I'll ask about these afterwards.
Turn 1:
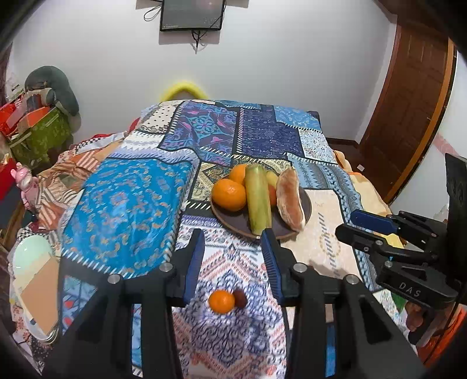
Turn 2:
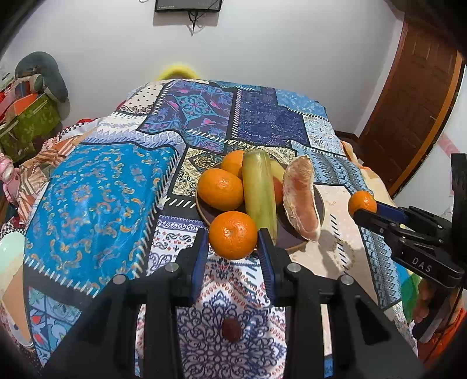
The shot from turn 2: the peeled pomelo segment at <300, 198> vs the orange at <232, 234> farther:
the peeled pomelo segment
